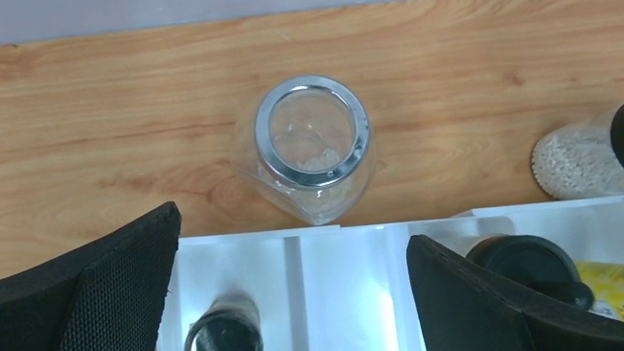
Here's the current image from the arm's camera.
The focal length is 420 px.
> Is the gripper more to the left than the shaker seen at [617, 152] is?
Yes.
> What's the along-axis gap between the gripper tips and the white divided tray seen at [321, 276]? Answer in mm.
75
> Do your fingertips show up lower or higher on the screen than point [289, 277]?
Higher.
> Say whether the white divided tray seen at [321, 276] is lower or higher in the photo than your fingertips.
Lower.
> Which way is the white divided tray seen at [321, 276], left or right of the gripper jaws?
right
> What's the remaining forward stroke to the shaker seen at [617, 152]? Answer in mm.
112
